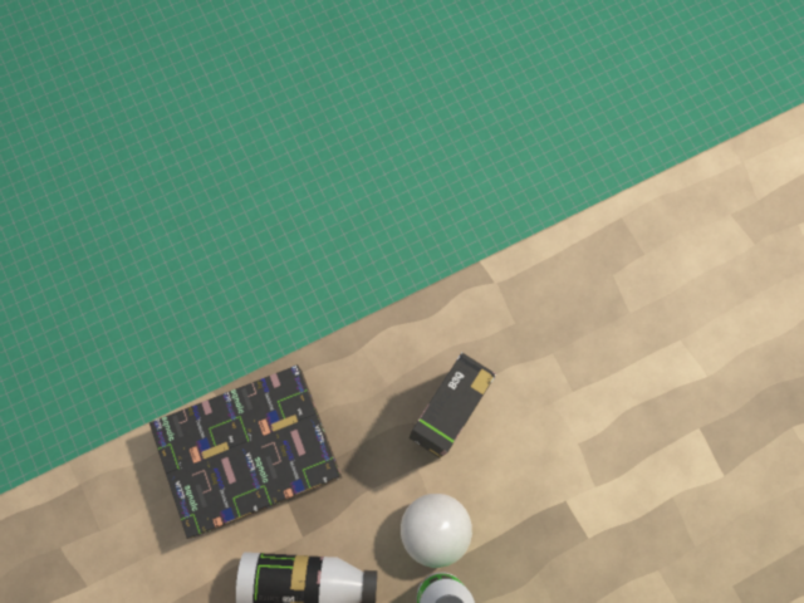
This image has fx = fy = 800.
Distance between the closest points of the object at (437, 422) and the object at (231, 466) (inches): 2.9
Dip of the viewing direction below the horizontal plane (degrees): 76
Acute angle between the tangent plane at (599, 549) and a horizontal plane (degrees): 0
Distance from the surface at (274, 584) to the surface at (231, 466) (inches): 4.4
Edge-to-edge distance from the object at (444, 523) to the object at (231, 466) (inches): 2.7
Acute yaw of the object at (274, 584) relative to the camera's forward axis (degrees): 89
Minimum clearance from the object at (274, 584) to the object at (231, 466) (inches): 1.2
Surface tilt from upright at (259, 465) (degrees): 90
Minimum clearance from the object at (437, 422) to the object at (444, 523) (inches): 1.3
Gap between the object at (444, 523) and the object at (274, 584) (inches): 1.3
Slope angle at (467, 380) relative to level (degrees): 0
